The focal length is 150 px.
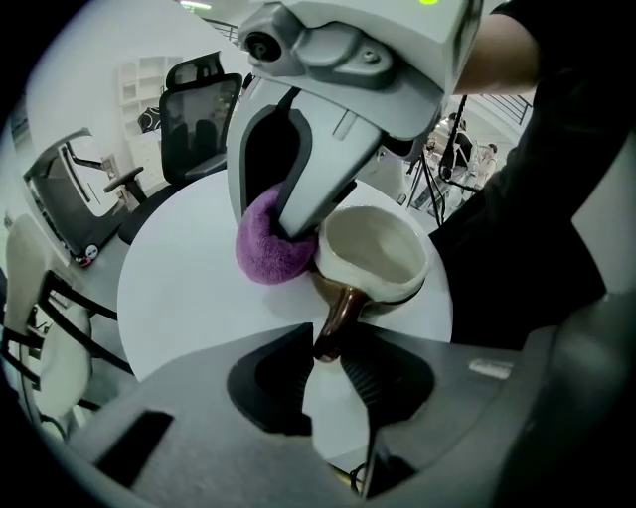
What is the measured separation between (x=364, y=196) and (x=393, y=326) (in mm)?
271

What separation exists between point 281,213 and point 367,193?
27.6cm

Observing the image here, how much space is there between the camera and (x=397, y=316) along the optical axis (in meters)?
0.158

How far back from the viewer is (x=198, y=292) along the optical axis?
0.417 ft

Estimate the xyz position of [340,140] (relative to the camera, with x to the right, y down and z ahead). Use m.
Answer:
(0.012, -0.073, 0.084)

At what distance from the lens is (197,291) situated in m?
0.128

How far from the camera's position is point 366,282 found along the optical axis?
8.3 cm

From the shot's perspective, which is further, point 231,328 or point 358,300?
point 231,328

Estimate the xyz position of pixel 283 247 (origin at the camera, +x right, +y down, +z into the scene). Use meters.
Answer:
(-0.030, -0.003, 0.114)

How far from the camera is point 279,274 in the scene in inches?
4.57

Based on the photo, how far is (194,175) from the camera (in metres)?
0.354

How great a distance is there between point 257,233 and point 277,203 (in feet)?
0.094

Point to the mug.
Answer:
(376, 248)

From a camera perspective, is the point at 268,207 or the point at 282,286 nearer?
the point at 268,207

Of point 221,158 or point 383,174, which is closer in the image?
point 221,158

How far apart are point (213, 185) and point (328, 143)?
28.7 centimetres

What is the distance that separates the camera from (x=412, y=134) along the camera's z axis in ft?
0.244

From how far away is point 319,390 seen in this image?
9.9 centimetres
